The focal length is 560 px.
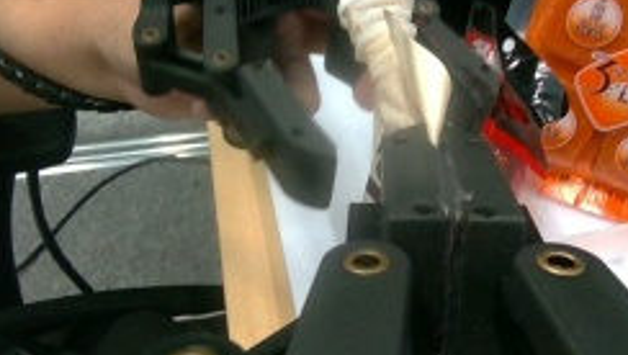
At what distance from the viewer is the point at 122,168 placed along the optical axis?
4.722ft

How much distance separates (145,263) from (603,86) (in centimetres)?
105.8

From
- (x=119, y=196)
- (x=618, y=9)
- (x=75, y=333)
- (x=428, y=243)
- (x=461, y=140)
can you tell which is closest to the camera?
(x=428, y=243)

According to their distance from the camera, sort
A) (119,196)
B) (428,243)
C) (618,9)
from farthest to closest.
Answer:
(119,196), (618,9), (428,243)

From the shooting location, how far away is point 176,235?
1.294m

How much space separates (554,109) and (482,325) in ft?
0.736

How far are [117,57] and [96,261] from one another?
1.051m

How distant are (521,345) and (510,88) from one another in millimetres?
253

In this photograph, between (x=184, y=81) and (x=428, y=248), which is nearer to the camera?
(x=428, y=248)

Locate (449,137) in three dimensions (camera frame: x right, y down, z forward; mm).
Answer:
(27, -8, 108)

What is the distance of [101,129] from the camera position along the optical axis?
1.554 meters

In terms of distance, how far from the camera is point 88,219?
1331 mm

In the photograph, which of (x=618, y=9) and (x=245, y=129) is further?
(x=618, y=9)

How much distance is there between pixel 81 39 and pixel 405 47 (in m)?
0.233

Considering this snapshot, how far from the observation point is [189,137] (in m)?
1.526

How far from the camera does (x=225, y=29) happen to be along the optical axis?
16.6 cm

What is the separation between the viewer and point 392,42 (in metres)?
0.122

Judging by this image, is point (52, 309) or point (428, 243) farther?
point (52, 309)

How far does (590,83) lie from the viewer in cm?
37.4

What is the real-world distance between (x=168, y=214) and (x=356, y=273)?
1.310 meters

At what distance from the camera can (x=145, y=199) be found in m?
1.371

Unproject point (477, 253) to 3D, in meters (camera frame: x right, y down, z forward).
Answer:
(0.024, 0.011, 0.079)

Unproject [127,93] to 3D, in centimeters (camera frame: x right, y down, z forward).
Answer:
(-10.0, -4.6, 31.4)
